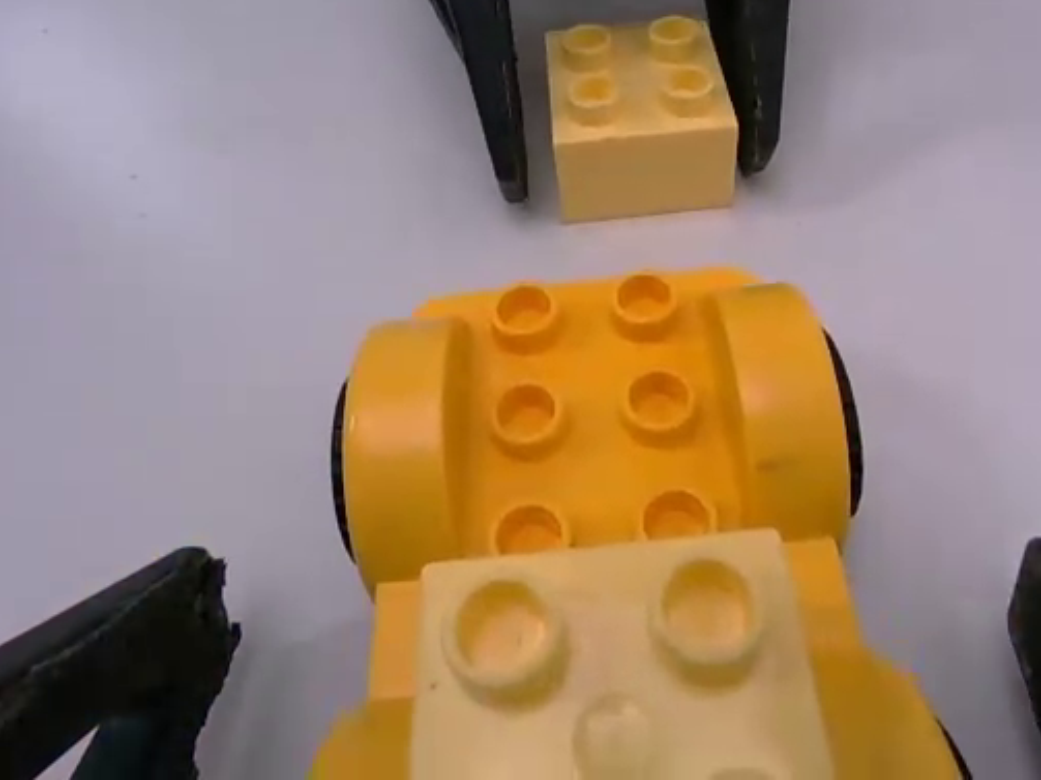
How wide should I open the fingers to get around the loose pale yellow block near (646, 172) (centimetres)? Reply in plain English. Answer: I'd estimate 3.1 centimeters.
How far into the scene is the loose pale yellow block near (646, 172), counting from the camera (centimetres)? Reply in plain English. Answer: Estimated at 14.6 centimeters.
